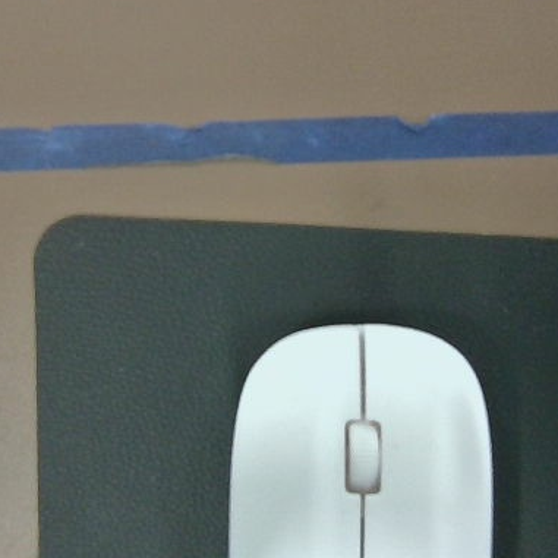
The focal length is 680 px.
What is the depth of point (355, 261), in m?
0.161
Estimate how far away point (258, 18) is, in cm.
15.4
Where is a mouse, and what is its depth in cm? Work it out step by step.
Position in the image: (359, 500)
Endpoints: (229, 511), (492, 511)
Apparent size = 492 - 229 = 263 px
True size ≈ 5.9 cm
Distance from the camera = focal length * true size / apparent size = 680 * 5.9 / 263 = 15.3 cm
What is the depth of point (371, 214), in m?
0.160
